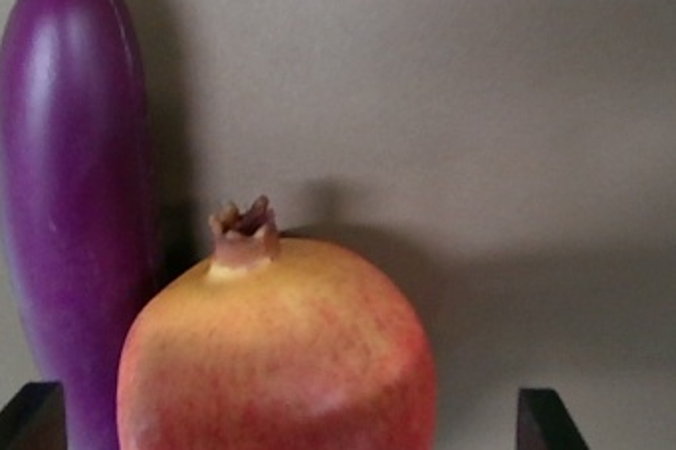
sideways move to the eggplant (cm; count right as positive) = -6
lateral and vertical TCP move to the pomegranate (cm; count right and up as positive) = (+0, +1)
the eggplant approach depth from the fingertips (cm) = 3
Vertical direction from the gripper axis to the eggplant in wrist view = up
